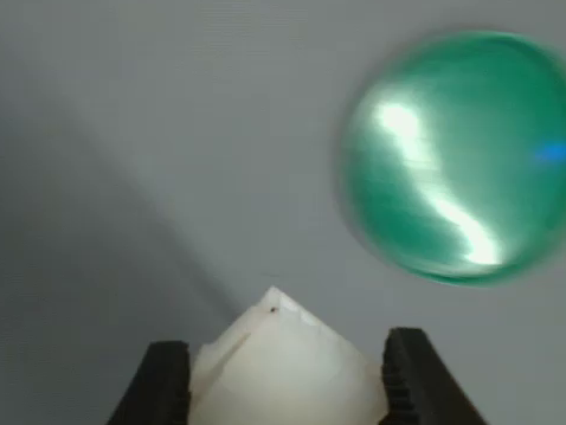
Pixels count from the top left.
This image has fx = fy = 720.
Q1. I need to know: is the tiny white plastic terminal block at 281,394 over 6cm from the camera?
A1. Yep

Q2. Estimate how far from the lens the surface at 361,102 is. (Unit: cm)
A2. About 25.1cm

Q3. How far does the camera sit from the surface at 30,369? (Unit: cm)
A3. About 24.1cm

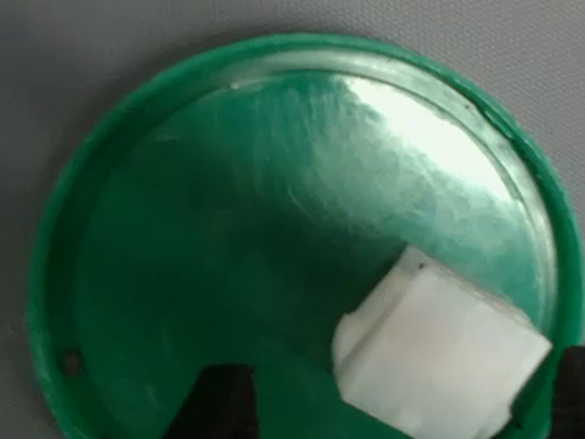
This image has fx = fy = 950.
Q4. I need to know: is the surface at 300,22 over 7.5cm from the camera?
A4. Yep

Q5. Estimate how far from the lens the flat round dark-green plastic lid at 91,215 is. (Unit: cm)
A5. About 15.6cm

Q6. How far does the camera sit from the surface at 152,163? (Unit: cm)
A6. About 15.4cm

